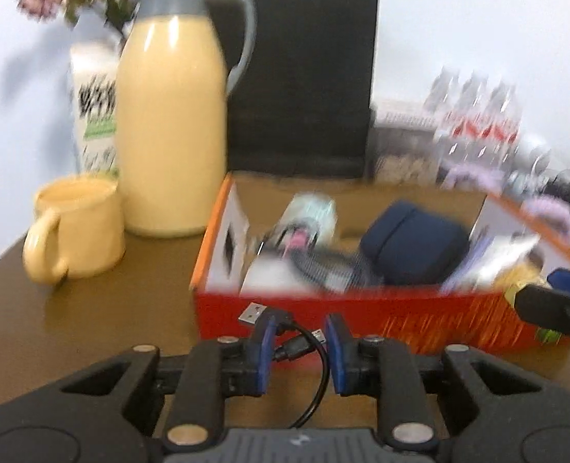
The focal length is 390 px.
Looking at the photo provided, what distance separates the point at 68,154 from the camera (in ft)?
2.179

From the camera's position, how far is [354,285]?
0.290 m

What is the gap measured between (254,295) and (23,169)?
0.717 m

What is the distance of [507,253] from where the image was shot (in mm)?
267

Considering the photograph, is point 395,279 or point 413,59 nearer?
point 395,279

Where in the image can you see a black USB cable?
[299, 348]

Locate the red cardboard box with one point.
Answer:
[356,317]

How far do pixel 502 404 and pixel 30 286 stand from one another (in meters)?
0.405

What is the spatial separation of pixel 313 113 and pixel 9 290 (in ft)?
1.503

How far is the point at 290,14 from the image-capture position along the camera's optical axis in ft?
1.601

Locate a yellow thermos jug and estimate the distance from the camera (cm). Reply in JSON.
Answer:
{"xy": [173, 116], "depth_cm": 39.6}

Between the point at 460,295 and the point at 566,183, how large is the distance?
63.5 centimetres

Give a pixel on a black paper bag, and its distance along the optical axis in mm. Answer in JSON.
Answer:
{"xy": [304, 80], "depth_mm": 525}

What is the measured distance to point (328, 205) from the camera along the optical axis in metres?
0.402

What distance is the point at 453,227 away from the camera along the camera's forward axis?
26.1 cm

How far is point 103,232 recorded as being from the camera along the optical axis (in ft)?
1.165

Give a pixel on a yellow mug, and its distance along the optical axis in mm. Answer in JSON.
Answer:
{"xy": [72, 235], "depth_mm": 333}

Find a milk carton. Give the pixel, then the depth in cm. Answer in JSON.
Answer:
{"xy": [96, 111], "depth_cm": 46.9}

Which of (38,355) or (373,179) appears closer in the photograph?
(38,355)

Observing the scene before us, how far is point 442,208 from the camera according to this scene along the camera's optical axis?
454mm

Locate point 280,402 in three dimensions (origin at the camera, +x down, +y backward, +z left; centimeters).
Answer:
(11.1, -23.4, 0.4)

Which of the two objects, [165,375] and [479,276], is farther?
[479,276]

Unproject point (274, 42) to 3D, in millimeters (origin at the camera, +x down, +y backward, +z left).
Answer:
(-271, -506, 17)
